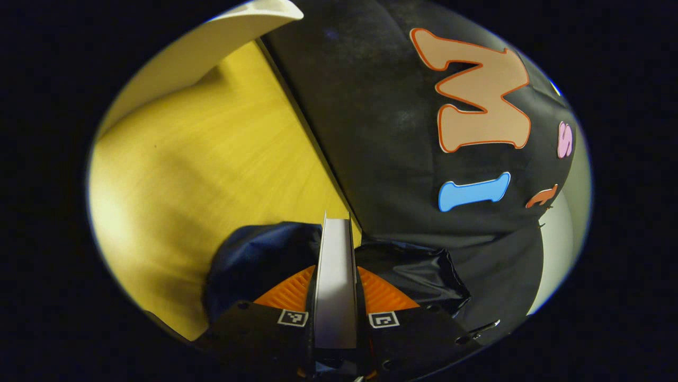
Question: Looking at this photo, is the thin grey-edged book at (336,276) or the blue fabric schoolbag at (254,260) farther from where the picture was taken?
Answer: The blue fabric schoolbag.

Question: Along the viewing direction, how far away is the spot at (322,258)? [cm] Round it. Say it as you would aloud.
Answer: Fifteen centimetres.

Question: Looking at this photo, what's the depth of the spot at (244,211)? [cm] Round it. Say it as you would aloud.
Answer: Twenty-two centimetres.

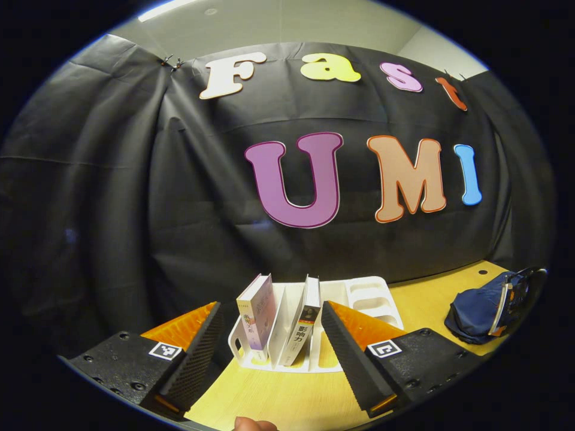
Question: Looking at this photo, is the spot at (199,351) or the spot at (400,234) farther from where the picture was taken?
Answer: The spot at (400,234).

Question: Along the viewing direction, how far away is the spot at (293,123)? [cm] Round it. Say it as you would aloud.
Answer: Fifty-four centimetres.

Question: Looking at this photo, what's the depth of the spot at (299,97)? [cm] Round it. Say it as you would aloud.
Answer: Fifty-three centimetres.

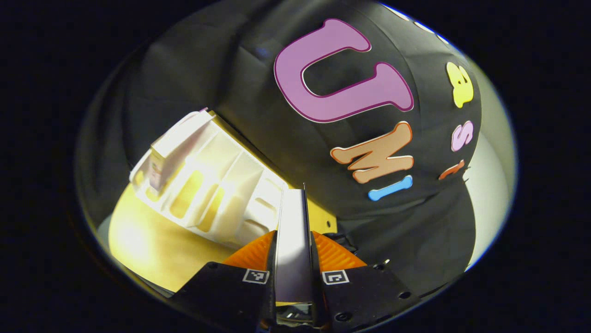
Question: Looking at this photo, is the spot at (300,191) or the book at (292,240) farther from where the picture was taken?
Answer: The spot at (300,191).

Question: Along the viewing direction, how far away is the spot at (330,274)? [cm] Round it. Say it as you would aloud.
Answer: Seven centimetres.

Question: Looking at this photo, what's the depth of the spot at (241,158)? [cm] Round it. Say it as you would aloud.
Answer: Forty-one centimetres.

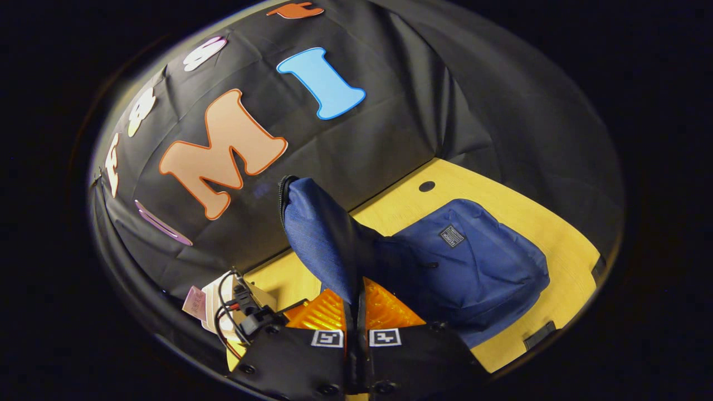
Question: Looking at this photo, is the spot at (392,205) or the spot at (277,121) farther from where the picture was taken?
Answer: The spot at (392,205).

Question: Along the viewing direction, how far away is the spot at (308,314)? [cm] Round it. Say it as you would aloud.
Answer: Eight centimetres.

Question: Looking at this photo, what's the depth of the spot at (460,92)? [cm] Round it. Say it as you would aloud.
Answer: Forty-four centimetres.

